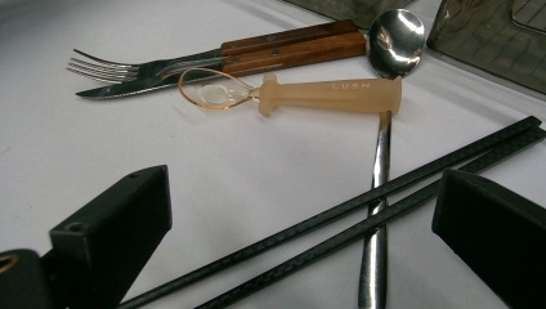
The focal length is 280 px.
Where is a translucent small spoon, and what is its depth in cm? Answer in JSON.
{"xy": [216, 92], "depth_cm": 18.2}
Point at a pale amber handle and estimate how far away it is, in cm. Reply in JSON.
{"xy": [357, 95], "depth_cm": 15.0}
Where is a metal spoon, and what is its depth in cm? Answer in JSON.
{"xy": [397, 28], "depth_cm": 17.3}
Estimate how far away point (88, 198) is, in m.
0.146
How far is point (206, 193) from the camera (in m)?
0.140
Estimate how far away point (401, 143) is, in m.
0.147
